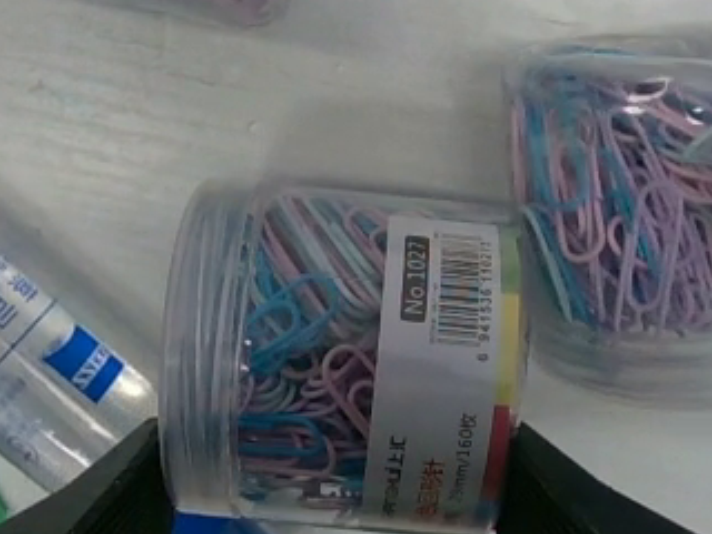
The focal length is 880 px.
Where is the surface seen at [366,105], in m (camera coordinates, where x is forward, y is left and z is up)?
(0.177, -0.002, 0.032)

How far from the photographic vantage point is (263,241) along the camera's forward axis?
0.14 meters

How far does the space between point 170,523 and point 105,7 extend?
0.10 meters

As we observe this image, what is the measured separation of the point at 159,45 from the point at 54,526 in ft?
0.35

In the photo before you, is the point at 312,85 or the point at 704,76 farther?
the point at 312,85

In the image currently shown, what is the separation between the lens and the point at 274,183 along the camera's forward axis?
7.18 inches

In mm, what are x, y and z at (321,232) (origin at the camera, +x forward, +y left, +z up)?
(141, 6, 5)

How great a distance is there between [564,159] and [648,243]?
2.0cm

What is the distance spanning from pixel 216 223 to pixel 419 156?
54 millimetres

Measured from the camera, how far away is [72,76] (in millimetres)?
176

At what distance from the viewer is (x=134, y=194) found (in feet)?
0.60

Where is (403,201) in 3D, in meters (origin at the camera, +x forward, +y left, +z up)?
(0.166, -0.009, 0.012)

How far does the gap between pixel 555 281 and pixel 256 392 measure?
2.07 inches

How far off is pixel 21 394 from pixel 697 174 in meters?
0.13

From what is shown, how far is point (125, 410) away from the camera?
17.8 cm

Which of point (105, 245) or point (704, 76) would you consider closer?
point (704, 76)

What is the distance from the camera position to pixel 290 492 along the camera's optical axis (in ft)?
0.44

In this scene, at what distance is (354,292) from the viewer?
0.13 metres

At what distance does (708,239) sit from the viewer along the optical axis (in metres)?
0.13

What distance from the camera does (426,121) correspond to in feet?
0.58

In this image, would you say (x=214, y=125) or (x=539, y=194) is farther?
(x=214, y=125)
